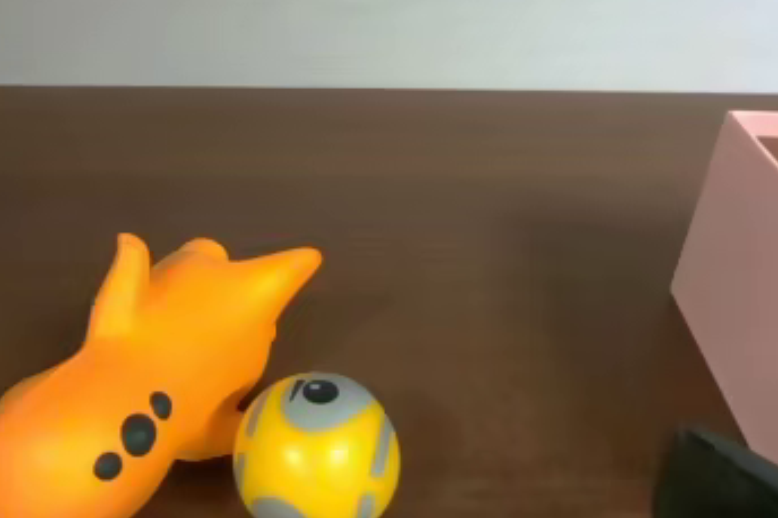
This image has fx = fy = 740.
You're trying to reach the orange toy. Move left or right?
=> left
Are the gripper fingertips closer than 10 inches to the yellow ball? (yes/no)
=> yes
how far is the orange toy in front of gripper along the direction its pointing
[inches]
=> ~4.8 inches
